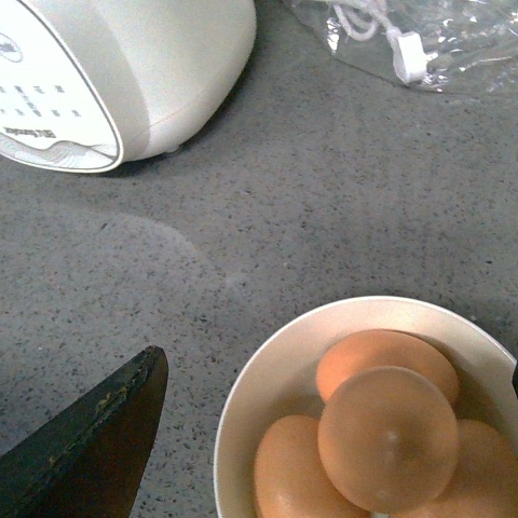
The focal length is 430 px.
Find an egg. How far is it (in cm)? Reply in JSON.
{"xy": [389, 442], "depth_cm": 12.0}
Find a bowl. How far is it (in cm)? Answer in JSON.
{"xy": [273, 387], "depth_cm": 18.1}
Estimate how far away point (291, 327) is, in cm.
17.9
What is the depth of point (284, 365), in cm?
18.3
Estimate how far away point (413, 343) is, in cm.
17.5
